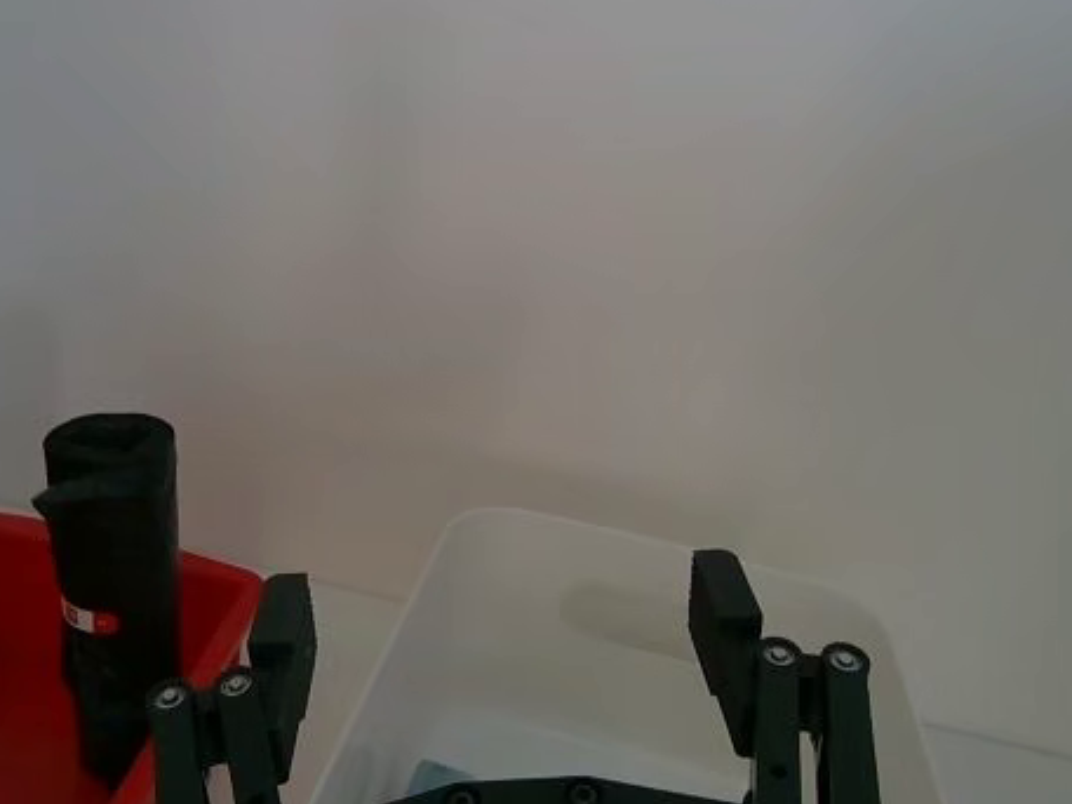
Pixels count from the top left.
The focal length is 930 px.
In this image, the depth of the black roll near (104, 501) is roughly 0.339 meters.
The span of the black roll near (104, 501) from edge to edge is 0.043 meters.
